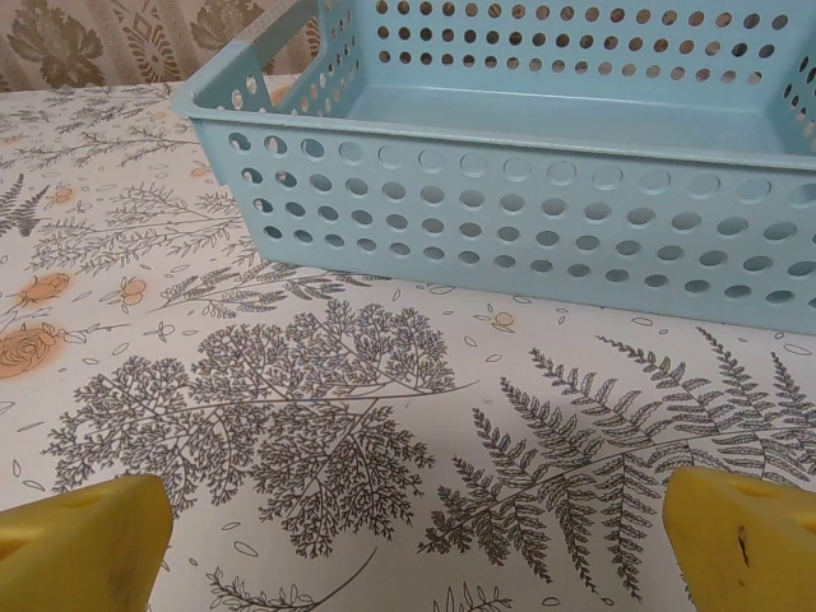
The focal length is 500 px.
### distance from fingertips to the blue basket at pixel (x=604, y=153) in centimetres? No need to be exact. Format: JSON
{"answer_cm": 12}

### Is the flowered table cover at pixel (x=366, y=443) on the gripper's right or left side? Format: JSON
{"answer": "left"}

### would 20cm of forward travel leave the gripper short of the flowered table cover
Format: JSON
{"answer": false}

